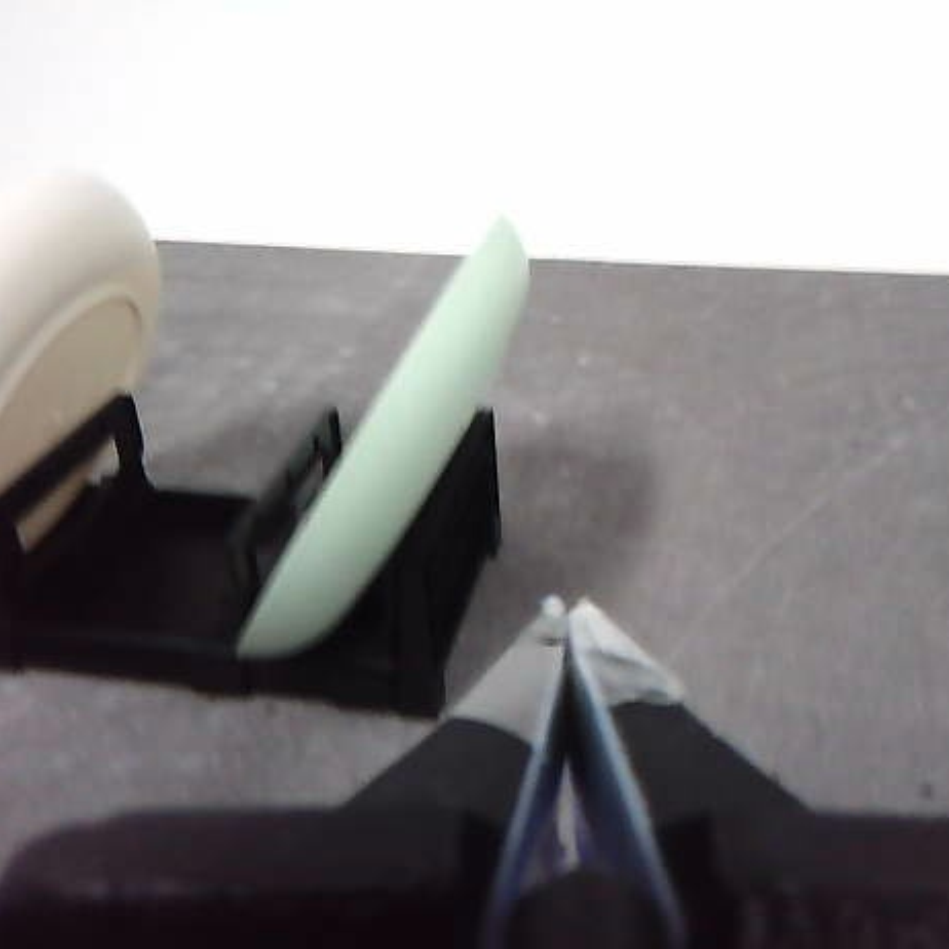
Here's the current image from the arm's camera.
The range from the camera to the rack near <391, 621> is 0.344 m.
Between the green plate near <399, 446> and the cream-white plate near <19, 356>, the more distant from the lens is the cream-white plate.
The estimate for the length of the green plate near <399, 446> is 0.166 m.
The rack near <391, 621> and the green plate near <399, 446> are 0.096 m apart.
